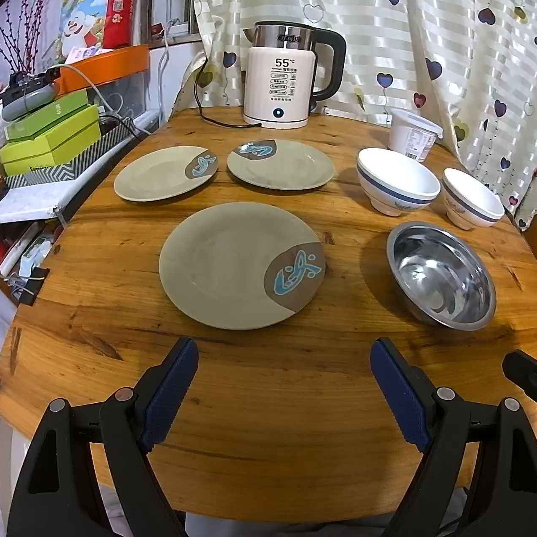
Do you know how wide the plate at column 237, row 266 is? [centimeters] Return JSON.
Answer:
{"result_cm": 14.8}
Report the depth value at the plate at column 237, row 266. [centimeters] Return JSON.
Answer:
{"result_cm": 23.2}
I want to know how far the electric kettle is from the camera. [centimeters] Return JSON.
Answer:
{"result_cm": 42.9}
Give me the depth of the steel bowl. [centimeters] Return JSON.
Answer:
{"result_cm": 24.0}
